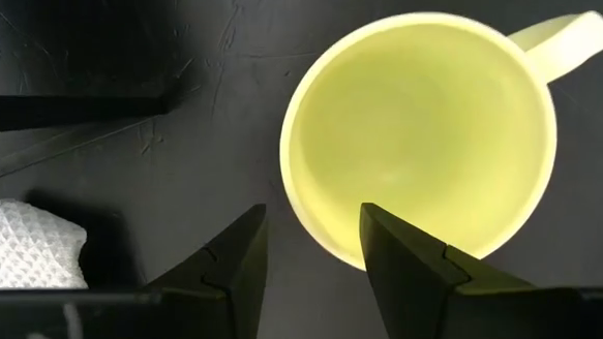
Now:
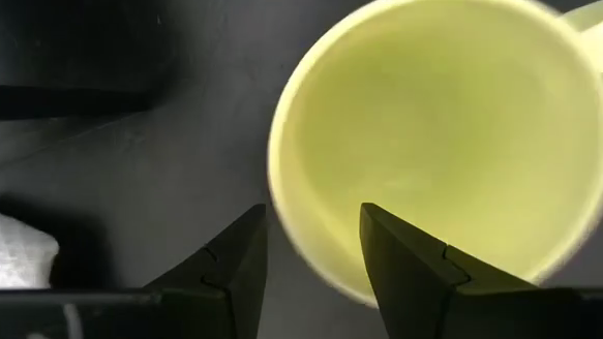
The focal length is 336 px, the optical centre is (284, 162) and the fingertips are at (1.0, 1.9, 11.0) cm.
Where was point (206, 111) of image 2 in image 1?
[217, 113]
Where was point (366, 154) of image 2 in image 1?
[360, 152]
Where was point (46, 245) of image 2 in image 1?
[77, 234]
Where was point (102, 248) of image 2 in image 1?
[124, 237]
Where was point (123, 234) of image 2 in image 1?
[143, 224]
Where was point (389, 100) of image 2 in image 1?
[379, 105]
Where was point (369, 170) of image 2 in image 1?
[363, 165]
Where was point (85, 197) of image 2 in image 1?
[109, 192]
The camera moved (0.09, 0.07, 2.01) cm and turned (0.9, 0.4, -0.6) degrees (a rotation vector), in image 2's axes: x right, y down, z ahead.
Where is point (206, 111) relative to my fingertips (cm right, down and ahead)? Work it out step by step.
In image 1: (217, 113)
Lens distortion: small
Without the rotation = (217, 113) rotated by (-0.9, -0.4, 0.6) degrees = (215, 118)
Parallax in x = 215 - 206 = 9 px, too small to triangulate
Estimated depth ~ 17.7 cm
Right of the camera = (x - centre x) * depth / focal length = (206 - 284) * 17.7 / 336 = -4.1 cm
Down from the camera = (y - centre y) * depth / focal length = (111 - 162) * 17.7 / 336 = -2.7 cm
Offset = (right, down, depth) - fingertips = (-4.1, -2.7, 17.7) - (1.0, 1.9, 11.0) = (-5.1, -4.6, 6.7) cm
Between the fingers? no
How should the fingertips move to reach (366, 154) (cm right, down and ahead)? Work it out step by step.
In image 1: (360, 152)
Lens distortion: small
Without the rotation = (360, 152) rotated by (-0.9, -0.4, 0.6) degrees = (358, 158)
Parallax in x = 358 - 366 = -8 px, too small to triangulate
Estimated depth ~ 14.8 cm
Right of the camera = (x - centre x) * depth / focal length = (366 - 284) * 14.8 / 336 = 3.6 cm
Down from the camera = (y - centre y) * depth / focal length = (154 - 162) * 14.8 / 336 = -0.4 cm
Offset = (right, down, depth) - fingertips = (3.6, -0.4, 14.8) - (1.0, 1.9, 11.0) = (2.6, -2.3, 3.8) cm
Between the fingers? no
